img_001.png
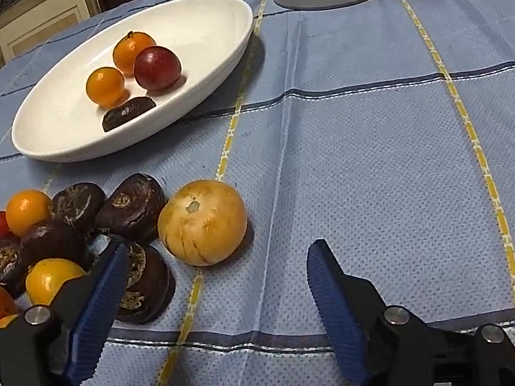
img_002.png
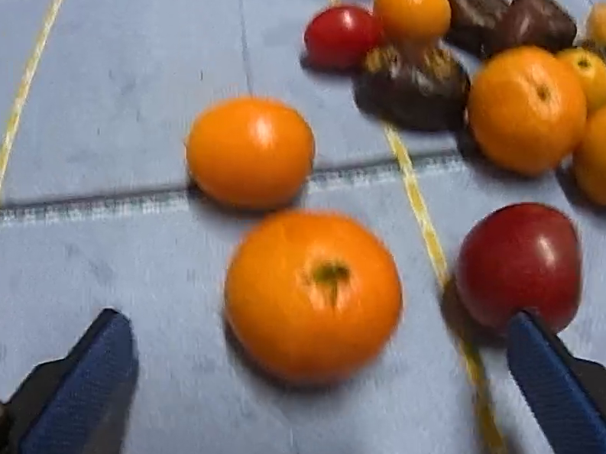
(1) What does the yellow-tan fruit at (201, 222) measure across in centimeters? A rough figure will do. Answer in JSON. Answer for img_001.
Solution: {"estimate_cm": 4}
